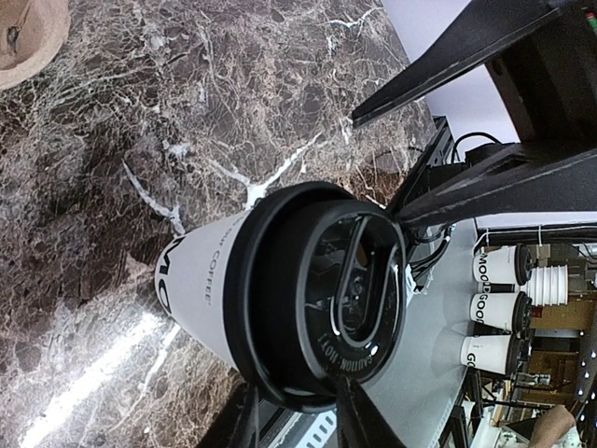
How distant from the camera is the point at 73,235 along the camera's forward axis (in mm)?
148

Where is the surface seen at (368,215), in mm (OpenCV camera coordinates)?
(28, -4, 111)

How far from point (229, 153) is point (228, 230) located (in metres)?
0.124

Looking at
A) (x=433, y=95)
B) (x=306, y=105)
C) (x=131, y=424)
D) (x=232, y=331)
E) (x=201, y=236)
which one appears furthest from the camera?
(x=433, y=95)

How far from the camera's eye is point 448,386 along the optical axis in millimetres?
516

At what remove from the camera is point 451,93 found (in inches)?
20.78

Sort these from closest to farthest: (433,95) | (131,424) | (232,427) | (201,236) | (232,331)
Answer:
(232,427), (232,331), (201,236), (131,424), (433,95)

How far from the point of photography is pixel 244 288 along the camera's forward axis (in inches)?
3.53

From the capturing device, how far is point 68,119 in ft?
0.478

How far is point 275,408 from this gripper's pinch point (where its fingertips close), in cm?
17.4

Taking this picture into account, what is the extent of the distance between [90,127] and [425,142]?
468mm

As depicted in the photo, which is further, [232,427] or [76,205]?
[76,205]

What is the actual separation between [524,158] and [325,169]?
0.204 metres

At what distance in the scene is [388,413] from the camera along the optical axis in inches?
13.98

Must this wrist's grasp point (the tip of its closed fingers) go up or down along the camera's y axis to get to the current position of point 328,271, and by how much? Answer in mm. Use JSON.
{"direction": "up", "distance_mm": 39}

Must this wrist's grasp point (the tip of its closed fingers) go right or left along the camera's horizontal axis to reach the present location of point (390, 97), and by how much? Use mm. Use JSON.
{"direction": "right", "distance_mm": 30}

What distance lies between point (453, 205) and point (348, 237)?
0.039m

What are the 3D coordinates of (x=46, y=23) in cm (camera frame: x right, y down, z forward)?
(-11.7, -9.7, 10.0)

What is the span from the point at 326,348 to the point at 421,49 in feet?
1.956

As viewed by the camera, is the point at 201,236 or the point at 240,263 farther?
the point at 201,236

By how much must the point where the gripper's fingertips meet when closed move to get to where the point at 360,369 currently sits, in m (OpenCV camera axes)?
(0.022, -0.003, 0.011)

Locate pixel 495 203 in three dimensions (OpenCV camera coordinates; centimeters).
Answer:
(6.8, -0.7, 9.1)

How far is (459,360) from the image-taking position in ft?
1.824

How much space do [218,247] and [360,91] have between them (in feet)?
1.017

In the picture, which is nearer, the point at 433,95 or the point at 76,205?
the point at 76,205

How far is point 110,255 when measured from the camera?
0.162 metres

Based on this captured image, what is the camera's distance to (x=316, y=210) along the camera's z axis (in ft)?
0.332
